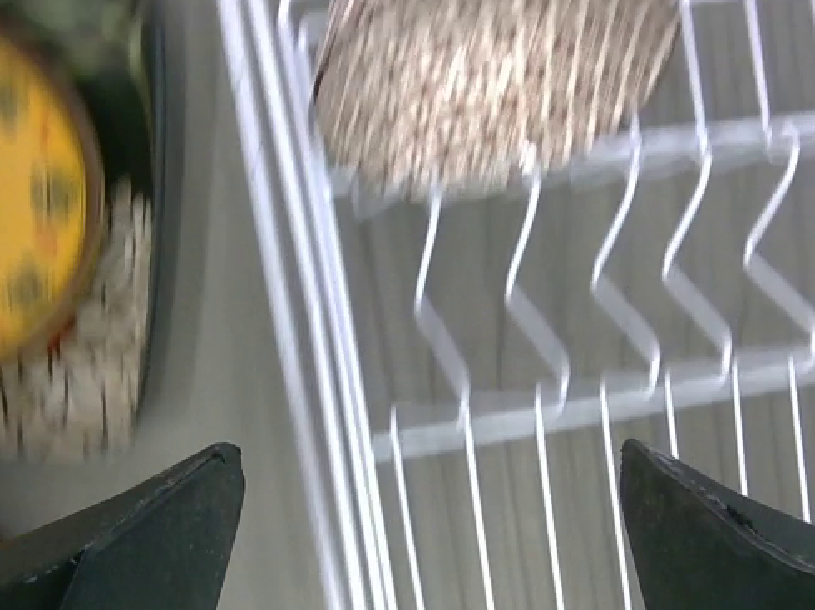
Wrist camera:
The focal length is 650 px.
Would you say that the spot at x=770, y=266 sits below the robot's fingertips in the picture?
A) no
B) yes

A)

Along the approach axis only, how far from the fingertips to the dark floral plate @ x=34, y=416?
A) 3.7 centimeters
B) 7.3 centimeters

B)

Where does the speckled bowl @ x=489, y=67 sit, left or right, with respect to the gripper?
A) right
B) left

A)

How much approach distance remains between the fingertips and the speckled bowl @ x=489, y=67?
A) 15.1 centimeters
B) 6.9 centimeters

A)

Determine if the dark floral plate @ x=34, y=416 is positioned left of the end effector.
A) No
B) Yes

B)

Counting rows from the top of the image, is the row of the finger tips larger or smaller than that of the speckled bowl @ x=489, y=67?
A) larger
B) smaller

A)

